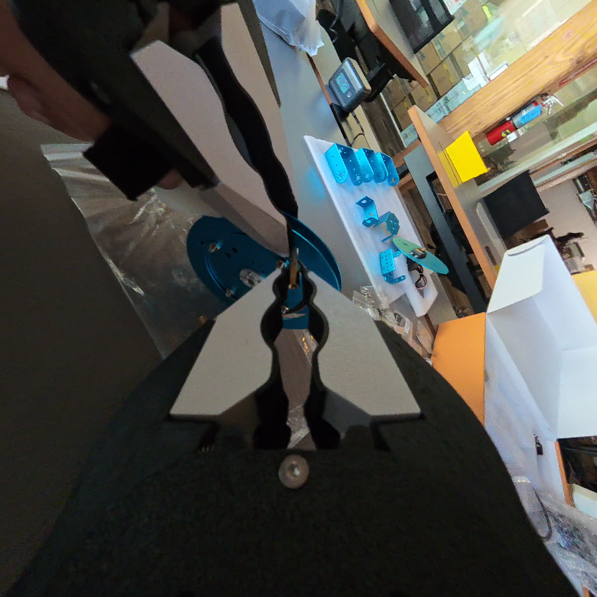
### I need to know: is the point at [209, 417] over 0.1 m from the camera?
no

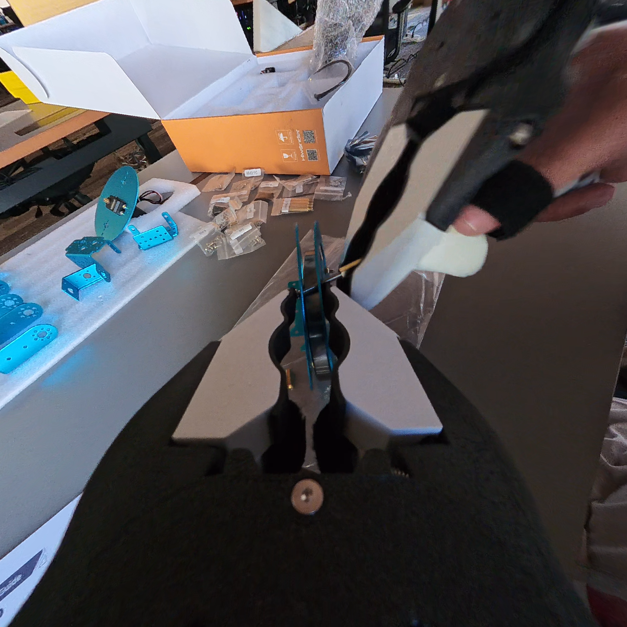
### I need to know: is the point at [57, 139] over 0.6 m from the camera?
yes

